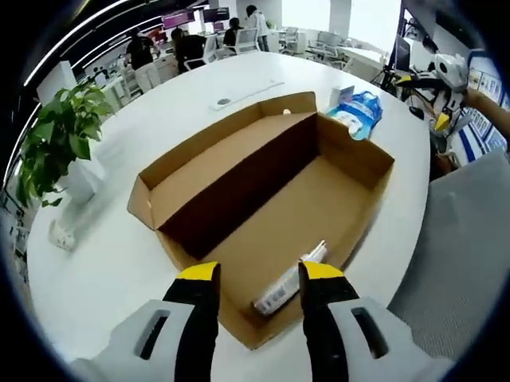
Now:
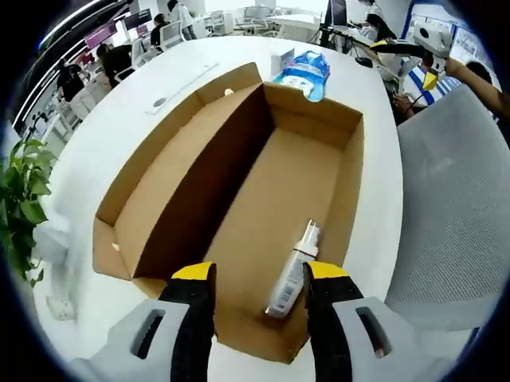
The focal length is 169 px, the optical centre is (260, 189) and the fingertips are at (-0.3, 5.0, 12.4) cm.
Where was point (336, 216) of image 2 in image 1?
[346, 242]
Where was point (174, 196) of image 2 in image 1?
[209, 187]
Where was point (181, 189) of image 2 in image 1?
[218, 182]
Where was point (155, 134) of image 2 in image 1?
[215, 128]
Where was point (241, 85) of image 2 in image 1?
[298, 109]
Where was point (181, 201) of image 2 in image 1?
[214, 193]
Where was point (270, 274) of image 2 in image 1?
[271, 275]
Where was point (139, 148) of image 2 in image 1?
[197, 135]
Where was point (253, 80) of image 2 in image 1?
[309, 108]
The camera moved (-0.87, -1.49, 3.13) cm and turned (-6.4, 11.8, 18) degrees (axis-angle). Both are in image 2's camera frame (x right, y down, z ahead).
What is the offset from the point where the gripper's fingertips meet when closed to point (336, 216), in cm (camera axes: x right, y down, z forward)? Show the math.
Same point in image 1: (346, 242)
Lens distortion: too large to triangulate
Estimated depth ≈ 17.4 cm
Right of the camera ≈ 8.5 cm
Down from the camera ≈ 3.0 cm
Offset = (right, down, depth) - fingertips = (8.5, 3.0, 17.4) - (-0.3, 5.0, 12.4) = (8.8, -2.0, 5.0) cm
Between the fingers? no
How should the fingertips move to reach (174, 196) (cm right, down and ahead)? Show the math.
Same point in image 1: (209, 187)
Lens distortion: small
Corrected for the turn = (209, 187) rotated by (6.4, -11.8, -18) degrees = (167, 190)
Parallax in x = 167 - 174 = -7 px, too small to triangulate
Estimated depth ≈ 13.7 cm
Right of the camera ≈ -7.7 cm
Down from the camera ≈ 0.7 cm
Offset = (right, down, depth) - fingertips = (-7.7, 0.7, 13.7) - (-0.3, 5.0, 12.4) = (-7.4, -4.3, 1.3) cm
Between the fingers? no
